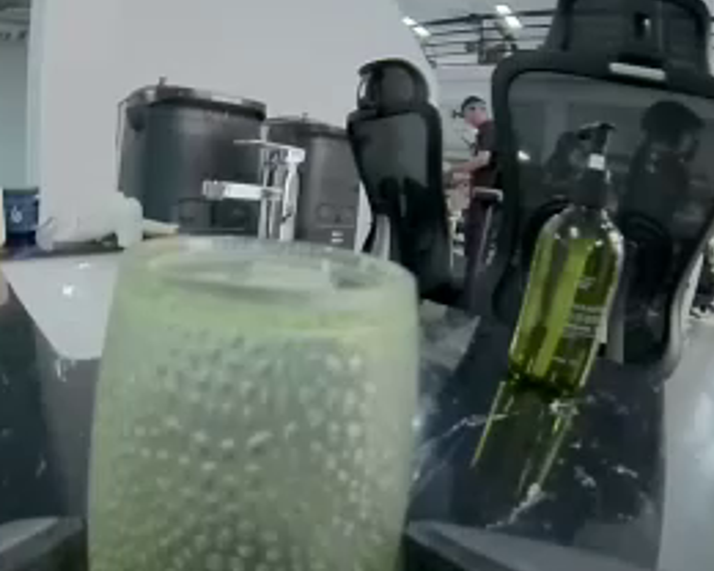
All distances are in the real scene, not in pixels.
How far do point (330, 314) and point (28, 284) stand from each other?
1.377 ft

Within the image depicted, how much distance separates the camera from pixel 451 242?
1.434 metres

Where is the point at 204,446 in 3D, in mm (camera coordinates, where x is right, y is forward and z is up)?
(-21, 55, -24)

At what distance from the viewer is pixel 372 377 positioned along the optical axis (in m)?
0.065

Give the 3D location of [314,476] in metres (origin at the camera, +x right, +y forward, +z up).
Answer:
(-0.005, 0.060, -0.029)

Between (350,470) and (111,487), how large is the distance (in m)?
0.041

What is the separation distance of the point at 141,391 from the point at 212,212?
1.525 metres

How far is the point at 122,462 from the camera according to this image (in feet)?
0.184

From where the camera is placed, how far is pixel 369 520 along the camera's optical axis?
6.7 centimetres

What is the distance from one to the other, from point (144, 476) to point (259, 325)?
0.102ft

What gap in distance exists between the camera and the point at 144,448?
55 millimetres

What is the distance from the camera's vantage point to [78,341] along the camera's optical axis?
231 mm

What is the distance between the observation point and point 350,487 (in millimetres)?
64

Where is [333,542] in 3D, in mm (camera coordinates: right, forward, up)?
(-2, 63, -42)

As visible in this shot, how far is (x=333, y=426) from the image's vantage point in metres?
0.061

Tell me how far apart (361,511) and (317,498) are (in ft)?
0.034

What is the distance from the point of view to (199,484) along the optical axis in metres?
0.054
